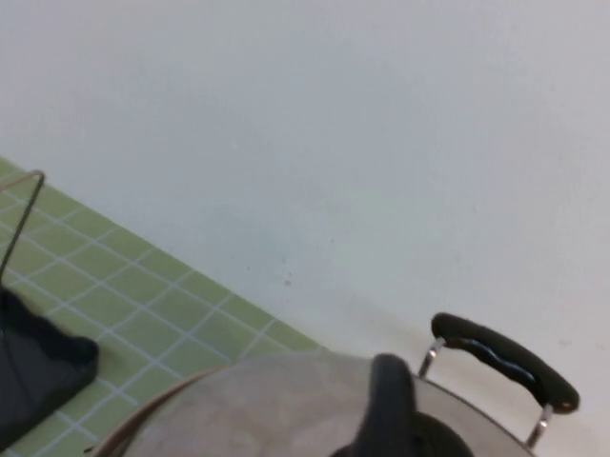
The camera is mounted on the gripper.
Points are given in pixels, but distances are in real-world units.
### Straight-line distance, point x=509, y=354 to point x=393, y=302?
15.5 centimeters

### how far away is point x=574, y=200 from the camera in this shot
35.8 centimeters

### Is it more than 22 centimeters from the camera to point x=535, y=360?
yes

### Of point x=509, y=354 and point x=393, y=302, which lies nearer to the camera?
point x=509, y=354

